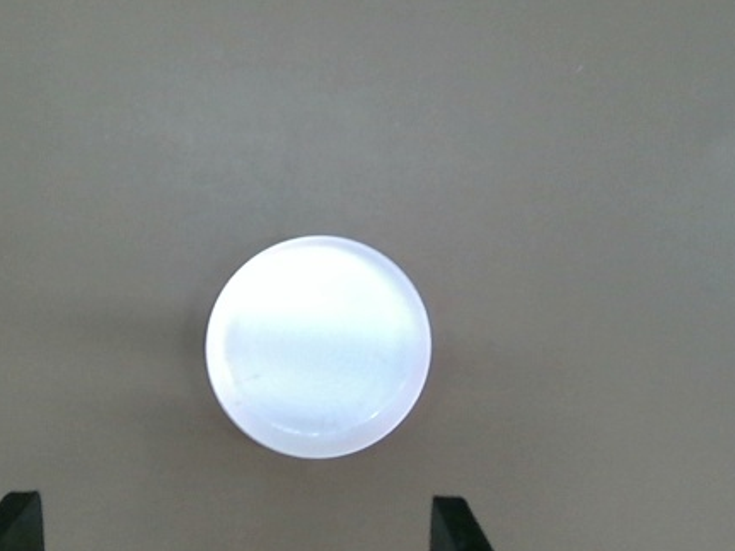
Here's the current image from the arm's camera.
Prompt: Give me the width of the white plate at pixel (319, 330), please. Report lengths in centimeters. No need to be exact. Number only.
Response: 19

